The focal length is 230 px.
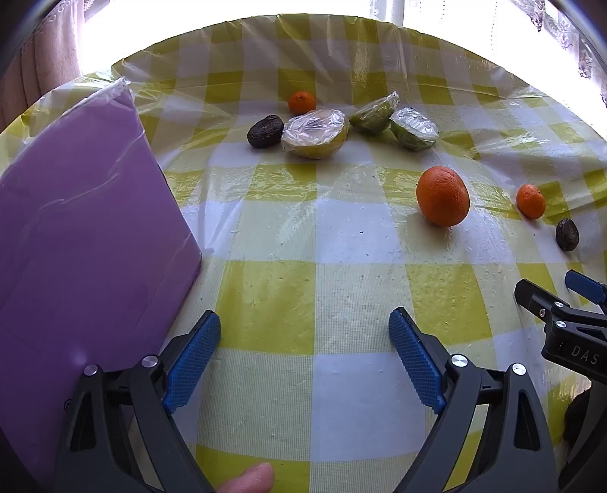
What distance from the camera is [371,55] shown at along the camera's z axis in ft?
0.825

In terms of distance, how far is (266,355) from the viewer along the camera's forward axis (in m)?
0.108

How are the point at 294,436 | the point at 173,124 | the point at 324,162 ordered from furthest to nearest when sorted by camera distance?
the point at 173,124
the point at 324,162
the point at 294,436

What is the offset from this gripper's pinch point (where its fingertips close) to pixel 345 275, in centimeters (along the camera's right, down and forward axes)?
(2.4, -2.0, 0.6)

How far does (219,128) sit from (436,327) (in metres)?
0.334

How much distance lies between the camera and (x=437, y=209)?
143 millimetres

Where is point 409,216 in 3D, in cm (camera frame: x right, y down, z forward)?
(8.0, -2.7, 16.7)

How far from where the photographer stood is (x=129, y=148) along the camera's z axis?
6.3 centimetres

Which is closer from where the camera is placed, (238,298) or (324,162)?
(238,298)

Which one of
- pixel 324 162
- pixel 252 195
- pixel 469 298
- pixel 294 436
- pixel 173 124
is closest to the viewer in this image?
pixel 294 436

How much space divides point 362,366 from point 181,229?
0.384 feet

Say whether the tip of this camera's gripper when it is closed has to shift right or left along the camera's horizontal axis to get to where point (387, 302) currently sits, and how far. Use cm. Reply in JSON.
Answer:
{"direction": "right", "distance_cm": 4.7}

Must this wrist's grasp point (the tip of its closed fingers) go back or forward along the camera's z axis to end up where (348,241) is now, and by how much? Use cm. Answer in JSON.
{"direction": "forward", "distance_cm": 2.2}

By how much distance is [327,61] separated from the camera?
260 mm

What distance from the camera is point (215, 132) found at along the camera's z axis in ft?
0.888

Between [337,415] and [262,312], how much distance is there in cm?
6.7

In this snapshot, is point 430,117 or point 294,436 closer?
point 294,436

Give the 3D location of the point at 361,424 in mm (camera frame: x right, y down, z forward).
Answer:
(26, 82, 86)

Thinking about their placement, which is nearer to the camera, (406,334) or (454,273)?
(406,334)

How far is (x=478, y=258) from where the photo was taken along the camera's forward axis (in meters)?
0.142

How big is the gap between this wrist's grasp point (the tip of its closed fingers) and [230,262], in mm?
56

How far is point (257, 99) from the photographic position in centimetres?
28.9

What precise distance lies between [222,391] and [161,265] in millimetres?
69

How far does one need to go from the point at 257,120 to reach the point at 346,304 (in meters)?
0.283

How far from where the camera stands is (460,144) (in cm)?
24.8

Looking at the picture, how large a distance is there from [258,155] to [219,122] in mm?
132

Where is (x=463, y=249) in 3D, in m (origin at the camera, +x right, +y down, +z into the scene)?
(0.119, -0.002, 0.147)
